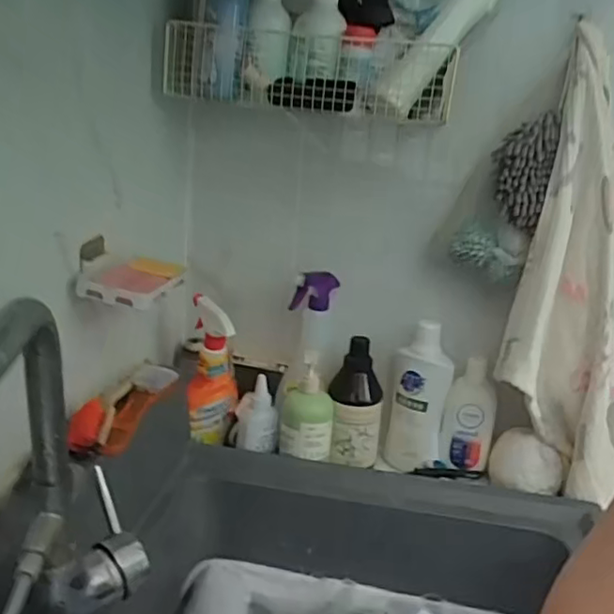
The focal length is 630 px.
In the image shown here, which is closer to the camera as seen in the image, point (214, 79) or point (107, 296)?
point (107, 296)

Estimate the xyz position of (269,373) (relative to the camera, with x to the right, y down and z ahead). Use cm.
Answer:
(-5.8, 10.4, 99.0)

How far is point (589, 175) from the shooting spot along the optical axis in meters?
0.775

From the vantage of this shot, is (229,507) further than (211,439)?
No

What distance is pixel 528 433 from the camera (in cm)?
91.7

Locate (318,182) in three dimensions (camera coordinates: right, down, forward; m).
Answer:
(0.018, -0.188, 0.955)

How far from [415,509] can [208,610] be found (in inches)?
11.51

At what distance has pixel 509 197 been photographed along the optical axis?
795mm

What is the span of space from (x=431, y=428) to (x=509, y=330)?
23.2cm

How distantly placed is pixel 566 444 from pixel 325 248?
48.9cm

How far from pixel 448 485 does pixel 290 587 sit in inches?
10.03

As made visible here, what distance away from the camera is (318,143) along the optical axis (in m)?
0.857

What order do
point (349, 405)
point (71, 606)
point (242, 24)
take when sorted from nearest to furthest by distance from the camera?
1. point (71, 606)
2. point (242, 24)
3. point (349, 405)

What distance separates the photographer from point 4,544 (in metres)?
0.502

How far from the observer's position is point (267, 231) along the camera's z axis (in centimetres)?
102.6

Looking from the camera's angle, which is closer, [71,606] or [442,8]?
[71,606]

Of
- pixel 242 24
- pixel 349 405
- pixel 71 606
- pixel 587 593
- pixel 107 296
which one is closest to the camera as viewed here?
pixel 587 593

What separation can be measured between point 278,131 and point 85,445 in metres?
0.446

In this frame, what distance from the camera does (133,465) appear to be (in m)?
0.830

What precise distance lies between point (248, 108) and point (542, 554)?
0.687m

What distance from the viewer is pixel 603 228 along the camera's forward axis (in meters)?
0.795

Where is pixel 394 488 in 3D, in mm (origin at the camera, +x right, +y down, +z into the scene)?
(120, 248, 859)

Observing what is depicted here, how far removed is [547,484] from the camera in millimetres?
884
